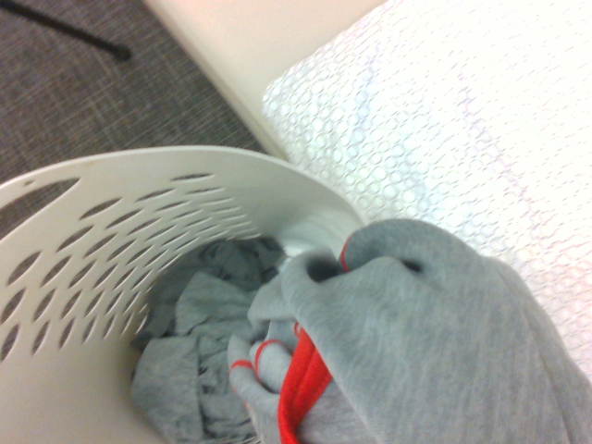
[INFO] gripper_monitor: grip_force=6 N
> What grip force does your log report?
6 N
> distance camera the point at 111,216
64.5 centimeters
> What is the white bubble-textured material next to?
It is next to the whitish plastic basket.
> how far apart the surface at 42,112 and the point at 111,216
76.6 centimeters
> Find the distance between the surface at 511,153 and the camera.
65.0 centimeters
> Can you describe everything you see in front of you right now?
I'm looking down at a whitish plastic basket with slotted holes in its side and grey fabric inside. More grey fabric with red trim is bunched up at the lower right, partly over the basket. Beside the basket is a pale surface with white bubble-textured material on it, and a dark grey woven-looking floor shows at the upper left.
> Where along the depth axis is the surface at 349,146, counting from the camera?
68.2 centimeters
